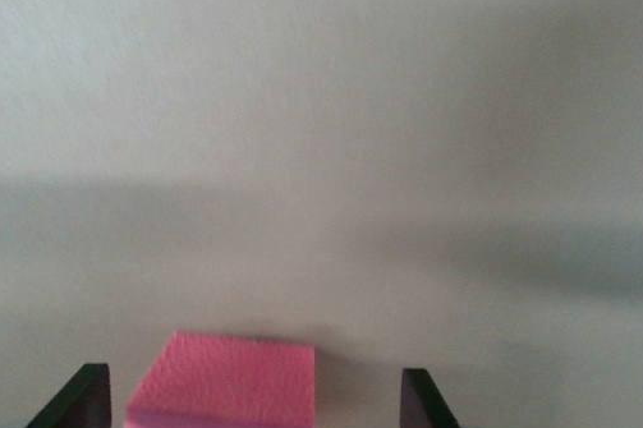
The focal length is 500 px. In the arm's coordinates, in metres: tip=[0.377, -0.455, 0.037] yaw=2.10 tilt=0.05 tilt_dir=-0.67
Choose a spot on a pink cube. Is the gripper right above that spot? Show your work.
Pink cube: pixel (223, 424)
Going straight down, the gripper lands at: (256, 393)
Offset right in the image: about -0.009 m
Offset up in the image: about -0.003 m
Image right, in the arm's axes = (cos(yaw), sin(yaw)) = (cos(2.10), sin(2.10)) = (-0.505, 0.863)
Image up, in the arm's axes = (-sin(yaw), cos(yaw)) = (-0.863, -0.505)
Move = offset right * image right + offset up * image up = -0.009 * (-0.505, 0.863) + (-0.003) * (-0.863, -0.505) = (0.007, -0.006) m
Target = tip + move = (0.377, -0.455) + (0.007, -0.006) = (0.384, -0.461) m
Distance to move = sqrt(0.007^2 + (-0.006)^2) = 0.009 m
Lined up (within 0.02 m)? 0.009 < 0.02, so yes
